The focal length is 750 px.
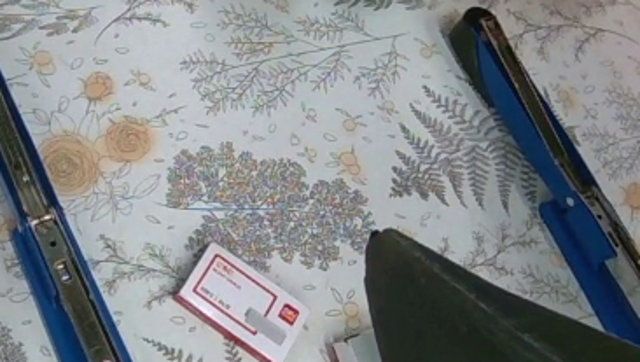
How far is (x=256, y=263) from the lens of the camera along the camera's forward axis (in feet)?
1.459

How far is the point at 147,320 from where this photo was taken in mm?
408

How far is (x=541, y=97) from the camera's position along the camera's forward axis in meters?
0.535

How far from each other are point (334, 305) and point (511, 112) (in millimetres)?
183

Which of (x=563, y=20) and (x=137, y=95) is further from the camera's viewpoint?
(x=563, y=20)

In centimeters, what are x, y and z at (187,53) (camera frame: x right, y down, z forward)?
(-8.5, -8.2, 47.6)

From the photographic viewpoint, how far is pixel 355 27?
1.747 feet

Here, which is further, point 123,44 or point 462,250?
point 462,250

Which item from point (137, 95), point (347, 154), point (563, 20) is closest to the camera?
point (137, 95)

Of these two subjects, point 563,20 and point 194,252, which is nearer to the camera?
point 194,252

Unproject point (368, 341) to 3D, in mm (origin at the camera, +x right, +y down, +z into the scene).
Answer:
(25, 91, 446)

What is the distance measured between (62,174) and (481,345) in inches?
14.03

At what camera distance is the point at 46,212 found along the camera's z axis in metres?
0.380

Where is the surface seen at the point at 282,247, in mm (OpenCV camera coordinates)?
(-24, 39, 455)

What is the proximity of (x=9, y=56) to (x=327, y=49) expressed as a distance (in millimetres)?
211

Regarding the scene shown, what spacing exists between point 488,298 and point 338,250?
0.357 meters

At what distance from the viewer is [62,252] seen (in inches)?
14.79

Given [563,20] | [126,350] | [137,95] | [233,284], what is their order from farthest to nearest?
[563,20] > [137,95] > [233,284] > [126,350]

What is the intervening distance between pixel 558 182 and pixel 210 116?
22.6 centimetres

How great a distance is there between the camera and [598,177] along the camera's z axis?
56.4 centimetres

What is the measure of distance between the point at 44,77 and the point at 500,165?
306mm

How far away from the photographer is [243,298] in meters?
0.422

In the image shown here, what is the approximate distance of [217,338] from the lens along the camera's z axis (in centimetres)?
42.1
